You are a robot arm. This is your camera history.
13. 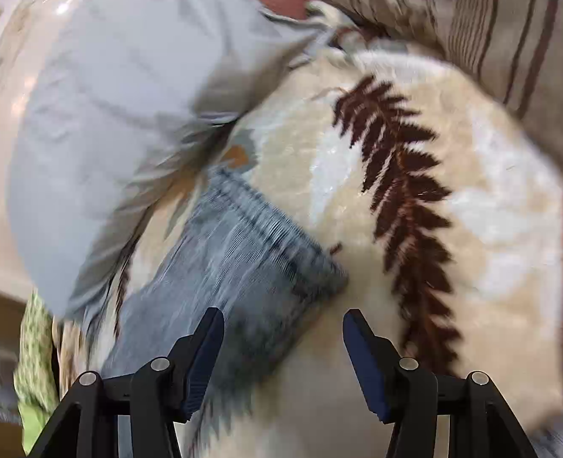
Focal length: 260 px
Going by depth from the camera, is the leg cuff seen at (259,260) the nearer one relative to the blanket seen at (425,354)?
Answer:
No.
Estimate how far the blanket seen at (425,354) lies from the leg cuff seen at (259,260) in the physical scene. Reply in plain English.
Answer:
Around 0.101 m, point to point.
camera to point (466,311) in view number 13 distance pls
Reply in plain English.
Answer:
Close to 0.093 m.
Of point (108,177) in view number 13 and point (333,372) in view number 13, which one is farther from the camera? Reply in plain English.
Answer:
Point (108,177) in view number 13 is further away.
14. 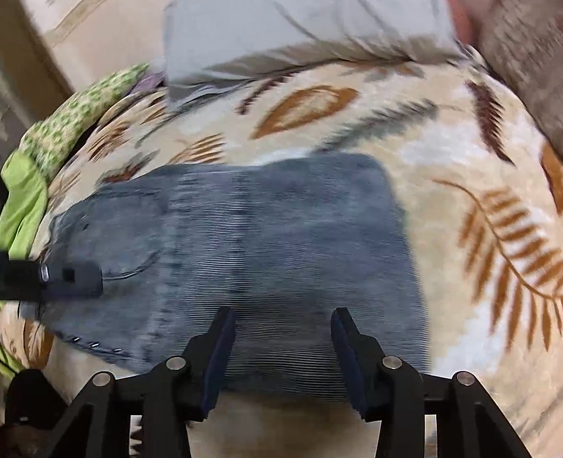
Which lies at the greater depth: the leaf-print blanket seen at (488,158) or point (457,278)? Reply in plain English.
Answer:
My answer is the leaf-print blanket seen at (488,158).
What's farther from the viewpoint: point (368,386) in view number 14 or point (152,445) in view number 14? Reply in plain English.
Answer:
The more distant is point (368,386) in view number 14.
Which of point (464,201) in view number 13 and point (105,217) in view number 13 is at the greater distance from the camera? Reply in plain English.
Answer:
The more distant is point (105,217) in view number 13.
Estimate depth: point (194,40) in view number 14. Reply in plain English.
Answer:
Depth: 0.425 m.
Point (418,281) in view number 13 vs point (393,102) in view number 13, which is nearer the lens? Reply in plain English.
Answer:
It's point (418,281) in view number 13.
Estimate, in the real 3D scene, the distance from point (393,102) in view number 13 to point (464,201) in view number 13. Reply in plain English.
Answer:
Just about 0.085 m.
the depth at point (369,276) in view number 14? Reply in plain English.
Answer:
The depth is 0.155 m.
